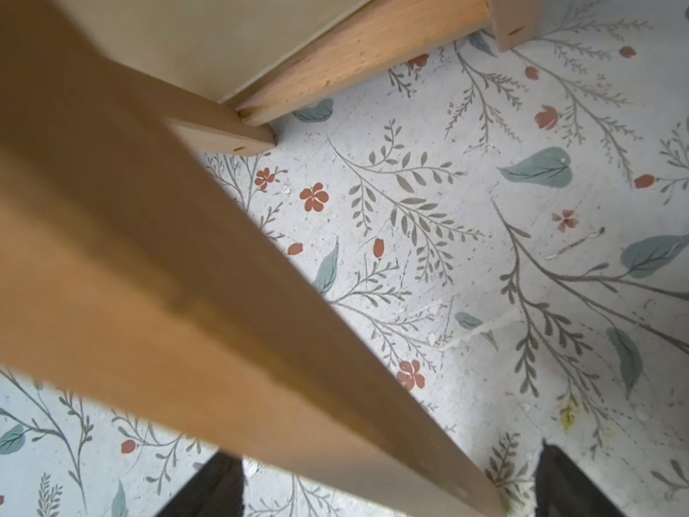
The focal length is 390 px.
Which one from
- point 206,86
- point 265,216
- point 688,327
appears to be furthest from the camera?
point 265,216

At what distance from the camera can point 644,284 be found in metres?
0.159

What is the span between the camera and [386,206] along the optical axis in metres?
0.211

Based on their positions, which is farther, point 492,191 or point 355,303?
point 355,303

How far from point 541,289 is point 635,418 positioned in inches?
2.44

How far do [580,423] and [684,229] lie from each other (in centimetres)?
9.1

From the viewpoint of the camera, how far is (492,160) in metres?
0.192

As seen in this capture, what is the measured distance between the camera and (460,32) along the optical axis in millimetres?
154

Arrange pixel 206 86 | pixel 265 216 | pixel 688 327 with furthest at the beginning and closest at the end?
pixel 265 216 → pixel 206 86 → pixel 688 327

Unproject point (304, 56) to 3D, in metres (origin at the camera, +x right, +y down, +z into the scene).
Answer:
(-0.017, -0.087, 0.182)

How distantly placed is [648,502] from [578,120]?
0.159 metres

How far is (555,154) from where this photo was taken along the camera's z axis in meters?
0.180

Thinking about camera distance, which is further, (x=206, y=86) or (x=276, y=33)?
(x=206, y=86)

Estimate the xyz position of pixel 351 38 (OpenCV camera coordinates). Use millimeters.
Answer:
(4, -90, 171)

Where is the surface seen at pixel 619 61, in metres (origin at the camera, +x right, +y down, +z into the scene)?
(0.134, -0.090, 0.174)

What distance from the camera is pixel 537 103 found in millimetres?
187

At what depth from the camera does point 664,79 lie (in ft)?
0.541

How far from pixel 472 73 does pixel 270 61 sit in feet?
0.340

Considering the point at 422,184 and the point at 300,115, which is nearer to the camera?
the point at 422,184

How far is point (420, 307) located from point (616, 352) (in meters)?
0.090

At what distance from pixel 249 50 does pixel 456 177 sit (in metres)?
0.111

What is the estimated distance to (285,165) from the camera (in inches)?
9.42

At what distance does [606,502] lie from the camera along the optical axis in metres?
0.074
